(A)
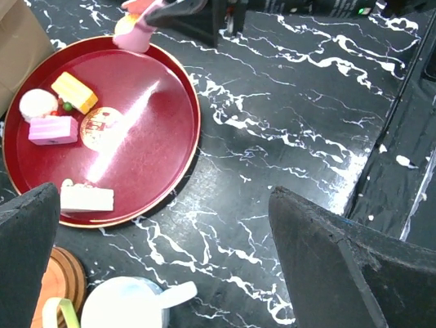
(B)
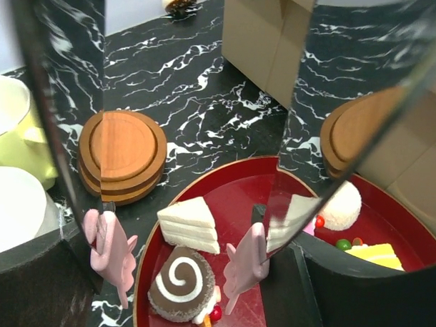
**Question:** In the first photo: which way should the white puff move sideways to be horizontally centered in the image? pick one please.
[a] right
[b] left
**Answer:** a

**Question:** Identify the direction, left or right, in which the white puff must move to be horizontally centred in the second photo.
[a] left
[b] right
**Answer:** a

